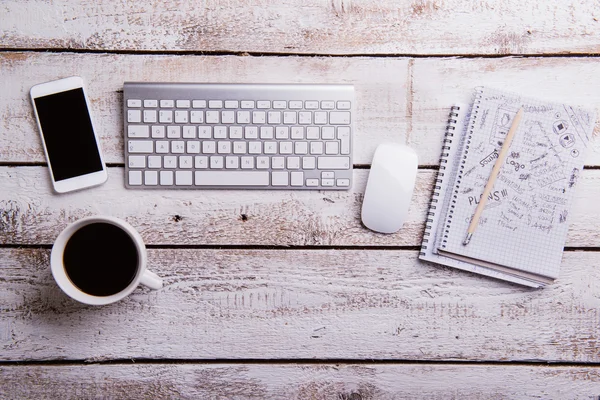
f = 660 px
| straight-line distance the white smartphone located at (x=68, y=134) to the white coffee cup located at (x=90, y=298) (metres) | 0.209 |
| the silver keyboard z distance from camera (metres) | 0.822 |
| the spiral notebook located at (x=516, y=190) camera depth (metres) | 0.826 |
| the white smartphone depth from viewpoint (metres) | 0.823 |
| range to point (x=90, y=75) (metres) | 0.835 |
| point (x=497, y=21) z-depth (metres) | 0.838 |
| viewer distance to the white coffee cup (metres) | 0.764 |
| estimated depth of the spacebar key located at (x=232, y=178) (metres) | 0.825 |
